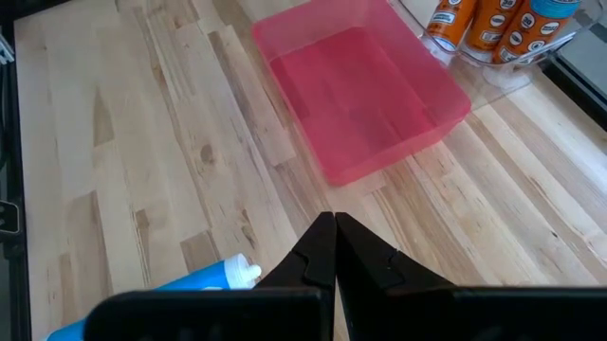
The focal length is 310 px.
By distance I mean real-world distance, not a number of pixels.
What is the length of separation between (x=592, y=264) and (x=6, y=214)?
68.7 centimetres

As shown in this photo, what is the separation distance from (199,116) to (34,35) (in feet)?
1.26

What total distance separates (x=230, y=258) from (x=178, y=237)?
9.2cm

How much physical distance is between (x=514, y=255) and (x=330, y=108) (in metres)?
0.29

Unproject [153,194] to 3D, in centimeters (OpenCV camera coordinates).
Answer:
(-20.6, 3.2, 40.4)

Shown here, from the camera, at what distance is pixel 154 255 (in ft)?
1.22

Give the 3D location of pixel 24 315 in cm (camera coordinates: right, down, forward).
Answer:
(-32.9, 16.8, 35.2)

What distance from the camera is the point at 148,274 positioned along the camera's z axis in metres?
0.36

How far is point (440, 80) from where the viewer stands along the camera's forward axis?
380 millimetres

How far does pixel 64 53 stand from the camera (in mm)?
525

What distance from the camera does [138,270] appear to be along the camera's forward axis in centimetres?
36.4

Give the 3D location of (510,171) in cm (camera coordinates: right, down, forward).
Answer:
(25.0, 0.2, 38.0)

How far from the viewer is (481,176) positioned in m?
0.38

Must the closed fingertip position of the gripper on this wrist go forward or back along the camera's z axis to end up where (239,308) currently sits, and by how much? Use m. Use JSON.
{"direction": "back", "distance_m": 0.074}

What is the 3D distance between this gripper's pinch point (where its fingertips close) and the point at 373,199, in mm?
279

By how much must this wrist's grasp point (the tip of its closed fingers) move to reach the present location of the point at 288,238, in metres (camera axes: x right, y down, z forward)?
(-0.035, 0.063, 0.259)

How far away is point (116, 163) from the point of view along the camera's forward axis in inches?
16.84

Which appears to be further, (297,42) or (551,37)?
(297,42)

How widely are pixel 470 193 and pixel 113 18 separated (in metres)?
0.66

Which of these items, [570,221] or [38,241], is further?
[38,241]

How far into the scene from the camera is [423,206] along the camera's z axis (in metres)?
0.37

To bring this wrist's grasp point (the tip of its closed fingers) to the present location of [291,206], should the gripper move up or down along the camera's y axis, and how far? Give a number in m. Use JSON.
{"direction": "down", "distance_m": 0.026}

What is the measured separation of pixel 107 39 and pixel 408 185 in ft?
1.82

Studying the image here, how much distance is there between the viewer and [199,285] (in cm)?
30.8

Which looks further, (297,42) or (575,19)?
(297,42)
